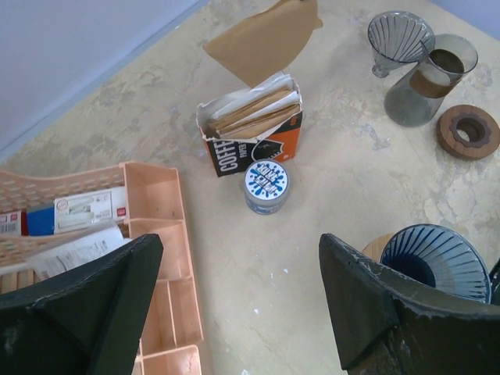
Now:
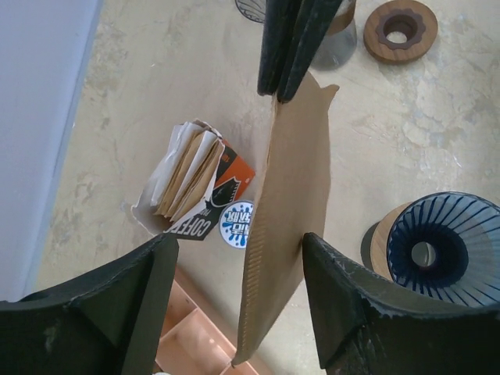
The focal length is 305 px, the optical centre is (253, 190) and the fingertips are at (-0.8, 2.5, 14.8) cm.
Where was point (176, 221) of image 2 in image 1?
[223, 138]
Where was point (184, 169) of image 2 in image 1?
[258, 107]
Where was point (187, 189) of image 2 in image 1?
[249, 122]
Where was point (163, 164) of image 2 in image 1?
[246, 92]
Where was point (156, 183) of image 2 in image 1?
[230, 102]
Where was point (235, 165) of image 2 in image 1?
[291, 134]
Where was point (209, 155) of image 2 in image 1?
[283, 110]
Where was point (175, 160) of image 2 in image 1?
[257, 95]
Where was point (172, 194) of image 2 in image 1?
[234, 118]
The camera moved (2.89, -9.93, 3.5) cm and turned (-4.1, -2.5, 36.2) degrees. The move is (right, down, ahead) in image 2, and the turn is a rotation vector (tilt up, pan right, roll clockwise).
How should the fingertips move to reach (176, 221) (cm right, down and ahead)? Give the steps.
Match in image 1: (223, 138)
Lens distortion: small
Without the rotation = (223, 138) rotated by (4.1, 2.5, -36.2) degrees = (204, 141)
Parallax in y = 141 − 221 = -80 px
Pixels from centre = 141 − 190 = -49 px
Depth = (focal length × move down − pixels from centre × move ahead) ÷ parallax = (305 × (-9.93) − (-49) × 3.5) ÷ (-80) = (-3028.65 − (-171.5)) ÷ (-80) = -2857.15 ÷ (-80) = 35.7 cm
Right of the camera ≈ -9.2 cm
Down from the camera ≈ 3.7 cm
From the fingertips = (right, down, depth) − fingertips = (-9.2, 3.7, 35.7) − (-0.8, 2.5, 14.8) = (-8.4, 1.2, 20.9) cm
Between the fingers? no
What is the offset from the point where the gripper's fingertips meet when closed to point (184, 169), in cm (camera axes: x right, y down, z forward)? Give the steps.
Match in image 1: (258, 107)
Lens distortion: small
Without the rotation = (258, 107) rotated by (4.1, 2.5, -36.2) degrees = (213, 94)
Parallax in y = 94 − 169 = -75 px
Pixels from centre = 94 − 190 = -96 px
Depth = (focal length × move down − pixels from centre × move ahead) ÷ parallax = (305 × (-9.93) − (-96) × 3.5) ÷ (-75) = (-3028.65 − (-336)) ÷ (-75) = -2692.65 ÷ (-75) = 35.9 cm
Right of the camera = (x − centre x) × depth ÷ focal length = (184 − 253) × 35.9 ÷ 305 = -8.1 cm
Down from the camera = (y − centre y) × depth ÷ focal length = (169 − 190) × 35.9 ÷ 305 = -2.5 cm
From the fingertips = (right, down, depth) − fingertips = (-8.1, -2.5, 35.9) − (-0.8, 2.5, 14.8) = (-7.3, -5.0, 21.1) cm
Between the fingers? no
